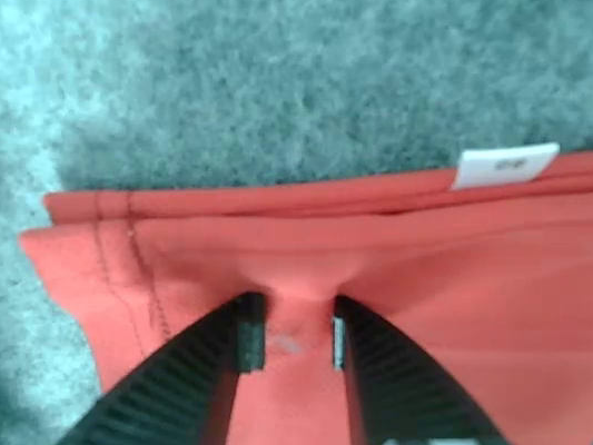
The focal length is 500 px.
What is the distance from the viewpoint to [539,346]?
0.129m

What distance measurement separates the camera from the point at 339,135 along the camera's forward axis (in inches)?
4.45

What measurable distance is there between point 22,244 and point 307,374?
0.077 meters

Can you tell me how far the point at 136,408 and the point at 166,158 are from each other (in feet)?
0.172

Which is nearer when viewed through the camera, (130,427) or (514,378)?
(130,427)

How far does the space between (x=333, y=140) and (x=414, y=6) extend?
3.2 cm

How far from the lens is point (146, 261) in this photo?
0.115 metres

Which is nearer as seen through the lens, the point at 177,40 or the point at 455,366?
the point at 177,40

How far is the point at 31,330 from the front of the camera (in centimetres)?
13.3

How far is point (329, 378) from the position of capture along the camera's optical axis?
0.136 m

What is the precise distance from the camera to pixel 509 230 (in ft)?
0.370

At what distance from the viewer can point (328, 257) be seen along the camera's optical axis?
117 millimetres

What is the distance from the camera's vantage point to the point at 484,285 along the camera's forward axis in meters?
0.119

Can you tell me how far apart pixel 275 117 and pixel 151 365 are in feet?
0.189

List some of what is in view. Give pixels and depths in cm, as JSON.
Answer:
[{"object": "red shirt", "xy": [470, 280], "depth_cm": 11.9}, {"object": "white label", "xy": [505, 164], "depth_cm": 10.5}]

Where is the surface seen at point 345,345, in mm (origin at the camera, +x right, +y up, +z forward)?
(11, -28, 114)

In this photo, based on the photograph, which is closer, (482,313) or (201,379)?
(201,379)

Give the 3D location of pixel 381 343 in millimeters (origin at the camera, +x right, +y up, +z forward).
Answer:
(18, -26, 108)
